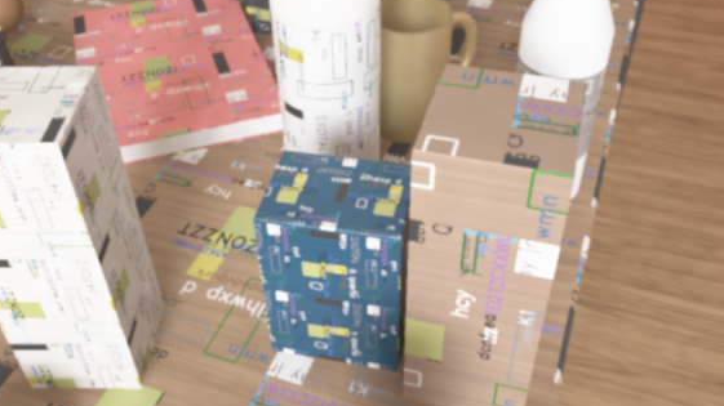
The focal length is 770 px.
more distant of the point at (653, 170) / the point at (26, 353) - The point at (653, 170).
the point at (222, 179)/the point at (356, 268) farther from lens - The point at (222, 179).
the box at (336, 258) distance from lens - 16.6 inches.
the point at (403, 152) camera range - 25.2 inches.
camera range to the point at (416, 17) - 25.2 inches.
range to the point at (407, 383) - 17.9 inches.
